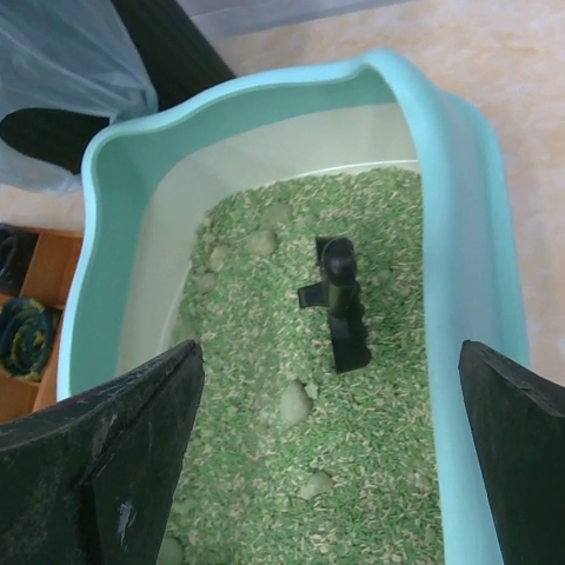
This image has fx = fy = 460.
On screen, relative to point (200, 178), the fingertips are lower.
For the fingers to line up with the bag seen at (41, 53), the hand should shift 19 cm left.
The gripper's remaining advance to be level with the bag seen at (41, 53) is 21 cm.
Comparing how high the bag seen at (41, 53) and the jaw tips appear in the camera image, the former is higher.
